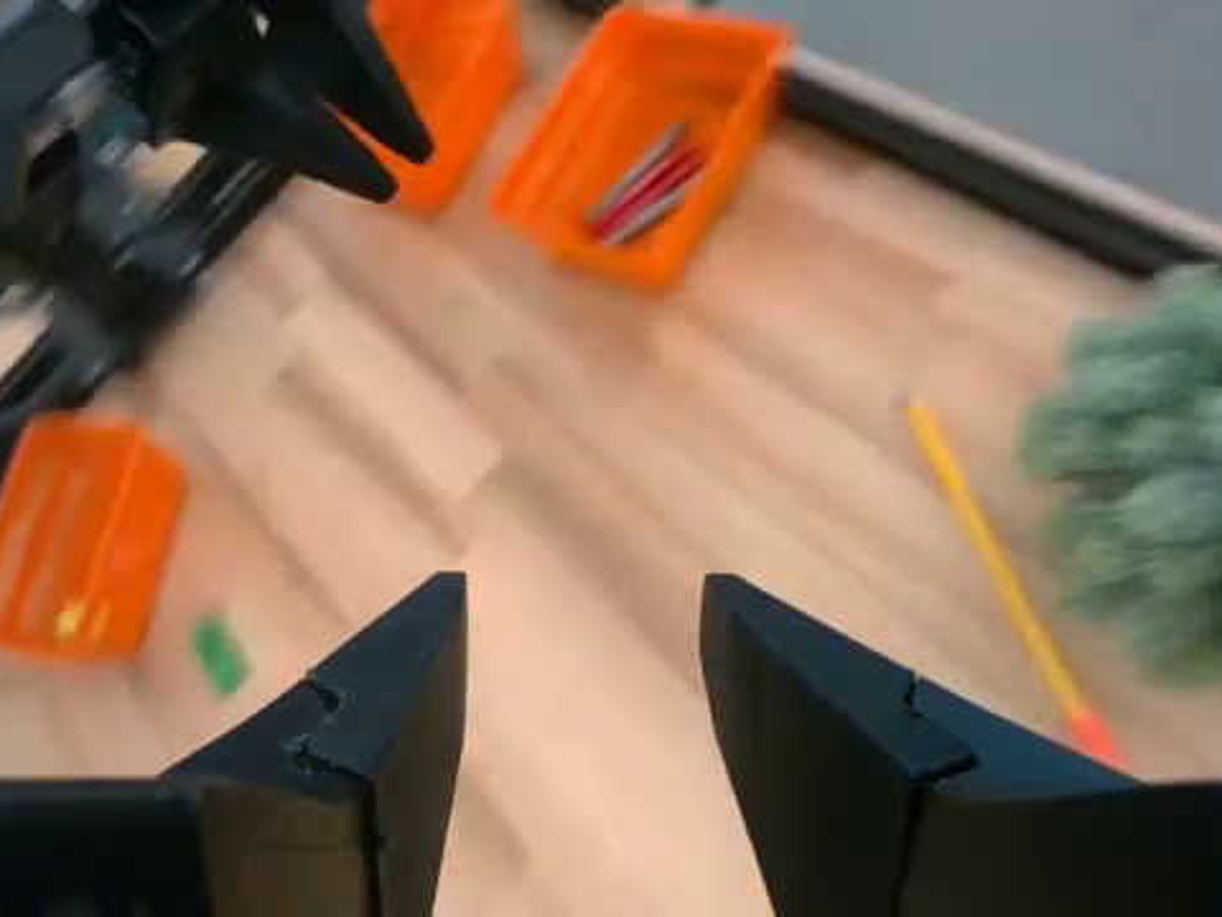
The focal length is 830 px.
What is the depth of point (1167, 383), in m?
0.252
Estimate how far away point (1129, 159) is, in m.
0.394
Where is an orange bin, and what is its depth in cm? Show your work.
Location: (647, 133)
Edges: (564, 80), (738, 187)
Span in the image = √((738 − 564)² + (187 − 80)²) = 204 px
Real span ≈ 12.0 cm
Depth = focal length × real span ÷ span in the image = 830 × 12.0 ÷ 204 = 48.8 cm
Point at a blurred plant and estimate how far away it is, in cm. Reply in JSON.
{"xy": [1200, 459], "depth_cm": 23.7}
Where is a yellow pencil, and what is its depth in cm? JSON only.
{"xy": [1004, 584], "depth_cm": 35.1}
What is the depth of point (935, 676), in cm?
35.2
